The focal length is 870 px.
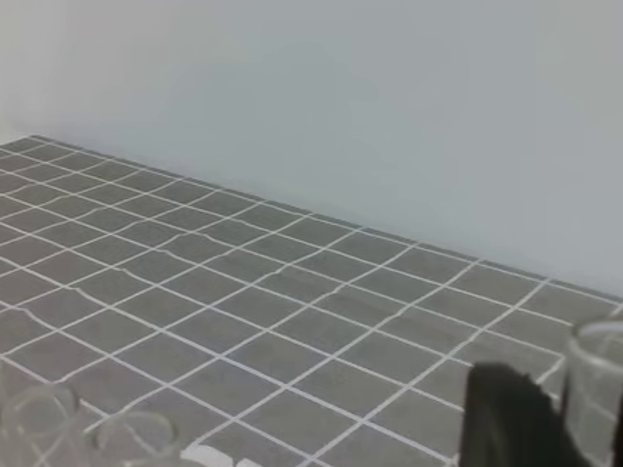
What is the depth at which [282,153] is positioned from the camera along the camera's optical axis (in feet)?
2.275

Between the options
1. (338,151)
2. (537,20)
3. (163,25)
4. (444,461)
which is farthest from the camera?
(163,25)

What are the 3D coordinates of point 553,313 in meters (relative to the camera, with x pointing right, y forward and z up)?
(0.143, 0.532, -0.047)

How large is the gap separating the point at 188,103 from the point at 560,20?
332mm

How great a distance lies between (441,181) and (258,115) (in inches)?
6.62

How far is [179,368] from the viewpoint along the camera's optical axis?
46.2cm

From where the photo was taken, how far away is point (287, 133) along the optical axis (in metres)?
0.683

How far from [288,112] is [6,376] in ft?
1.036

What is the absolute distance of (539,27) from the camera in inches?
21.04

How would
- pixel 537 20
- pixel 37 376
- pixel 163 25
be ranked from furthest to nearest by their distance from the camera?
pixel 163 25 > pixel 537 20 > pixel 37 376

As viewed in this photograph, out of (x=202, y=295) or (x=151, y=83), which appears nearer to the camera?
(x=202, y=295)

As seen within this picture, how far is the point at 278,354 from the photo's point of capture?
47.9cm

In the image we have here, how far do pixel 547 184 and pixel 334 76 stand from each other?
0.564ft

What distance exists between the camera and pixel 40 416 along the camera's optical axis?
1.340 ft

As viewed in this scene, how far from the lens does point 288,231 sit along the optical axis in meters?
0.648

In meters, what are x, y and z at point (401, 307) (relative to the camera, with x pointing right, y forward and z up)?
(0.055, 0.535, -0.045)

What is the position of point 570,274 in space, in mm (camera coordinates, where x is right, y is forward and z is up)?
(165, 575, -26)

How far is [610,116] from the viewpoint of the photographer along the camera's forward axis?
526mm

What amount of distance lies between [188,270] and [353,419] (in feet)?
0.659

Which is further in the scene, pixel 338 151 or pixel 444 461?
pixel 338 151

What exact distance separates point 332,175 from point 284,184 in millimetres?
51

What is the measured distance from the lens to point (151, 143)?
31.14 inches
